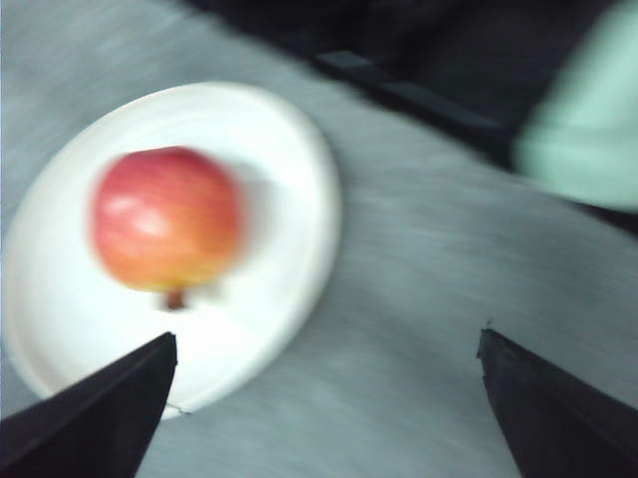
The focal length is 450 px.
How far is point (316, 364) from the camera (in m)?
0.237
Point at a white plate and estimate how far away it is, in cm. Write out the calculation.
Position in the image: (72, 319)
Edge pixels: (12, 228), (332, 258)
Size in the image = sqrt((332 - 12)**2 + (258 - 228)**2) = 321 px
Physical size ~ 19.8 cm
Depth = focal length * physical size / size in the image = 450 * 19.8 / 321 = 27.8 cm
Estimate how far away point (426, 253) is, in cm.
24.4
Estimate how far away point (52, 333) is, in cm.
26.8
